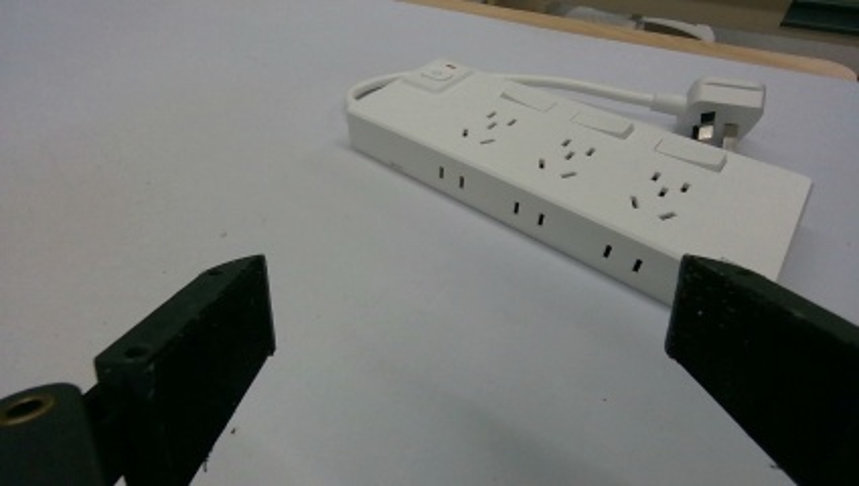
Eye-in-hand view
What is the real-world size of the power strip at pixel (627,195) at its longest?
21.0 cm.
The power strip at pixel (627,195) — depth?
Somewhere near 18.6 cm.
